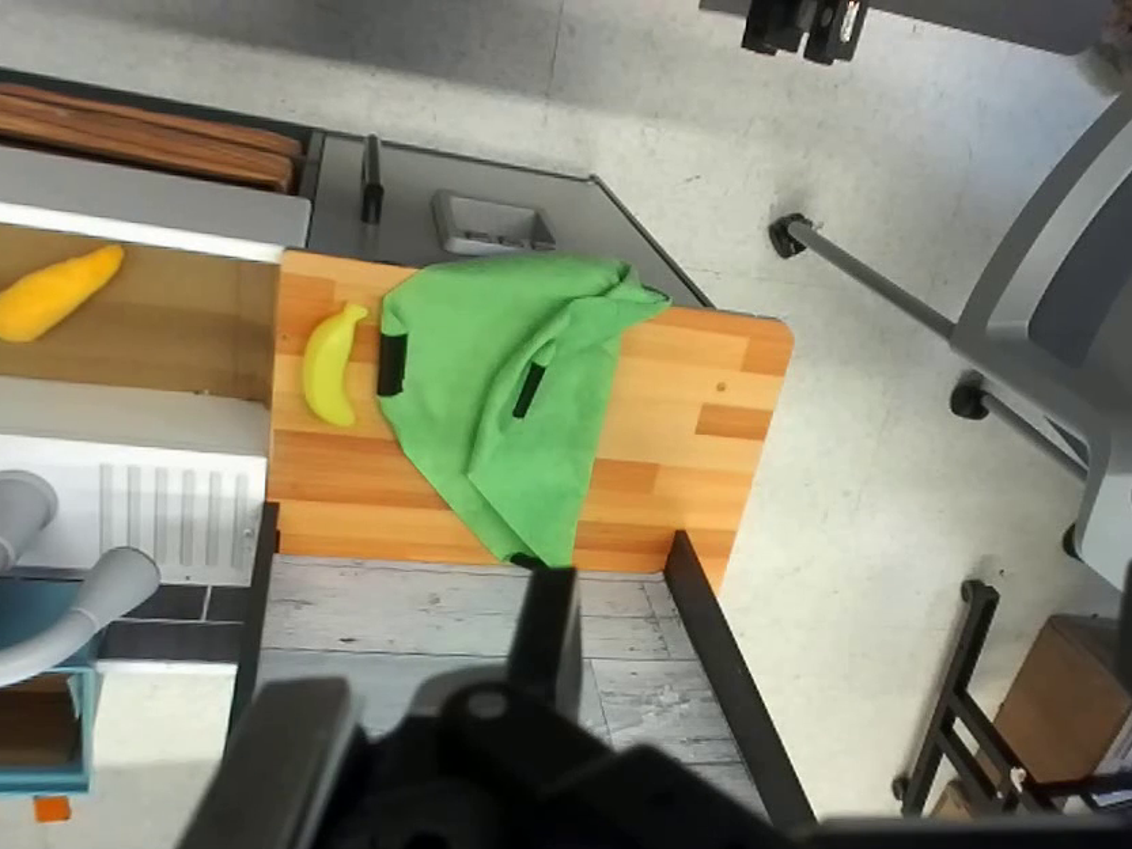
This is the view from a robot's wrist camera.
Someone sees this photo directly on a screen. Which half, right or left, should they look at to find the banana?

left

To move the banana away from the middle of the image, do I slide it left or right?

left

